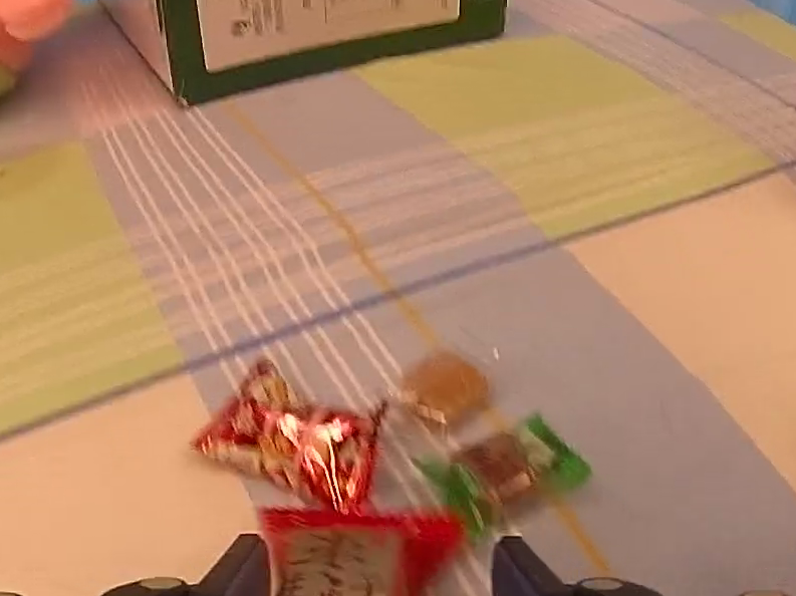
Suppose the shiny red candy at [292, 441] and the brown candy at [448, 387] switched positions. On which side of the shiny red candy at [292, 441] would the brown candy at [448, 387] then be, right or left?
=> Left
If this photo were rotated a quarter turn clockwise, would the shiny red candy at [292, 441] end up above or below the brown candy at [448, 387]?
=> Above
